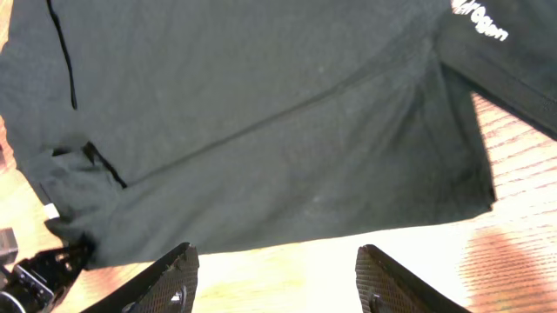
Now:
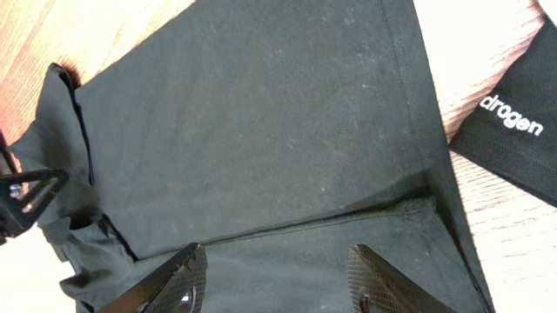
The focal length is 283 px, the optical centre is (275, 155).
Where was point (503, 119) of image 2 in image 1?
[475, 24]
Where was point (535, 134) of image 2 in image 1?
[500, 40]
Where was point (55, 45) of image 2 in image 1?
out of view
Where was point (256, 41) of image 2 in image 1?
out of view
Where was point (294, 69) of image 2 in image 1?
out of view
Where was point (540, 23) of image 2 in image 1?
out of view
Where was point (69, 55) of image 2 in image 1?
out of view
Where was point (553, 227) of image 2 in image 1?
[513, 134]
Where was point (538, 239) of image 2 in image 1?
[500, 147]
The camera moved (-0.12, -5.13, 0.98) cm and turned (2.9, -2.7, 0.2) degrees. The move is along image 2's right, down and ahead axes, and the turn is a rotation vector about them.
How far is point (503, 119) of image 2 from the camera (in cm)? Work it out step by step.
Match in image 1: (475, 24)
Lens distortion: small
Corrected for the turn = (475, 24) rotated by (-2.9, 2.7, -0.2) degrees = (490, 36)
Parallax in y = 36 - 119 = -83 px
Pixels from centre = 36 - 155 = -119 px
Depth = (focal length * move down - pixels from centre * move ahead) / parallax = (283 * (-5.13) - (-119) * 0.98) / (-83) = (-1451.79 - (-116.62)) / (-83) = -1335.17 / (-83) = 16.1 cm
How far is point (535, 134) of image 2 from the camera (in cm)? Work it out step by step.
Match in image 1: (500, 40)
Lens distortion: small
Corrected for the turn = (500, 40) rotated by (-2.9, 2.7, -0.2) degrees = (517, 51)
Parallax in y = 51 - 134 = -83 px
Pixels from centre = 51 - 155 = -104 px
Depth = (focal length * move down - pixels from centre * move ahead) / parallax = (283 * (-5.13) - (-104) * 0.98) / (-83) = (-1451.79 - (-101.92)) / (-83) = -1349.87 / (-83) = 16.3 cm
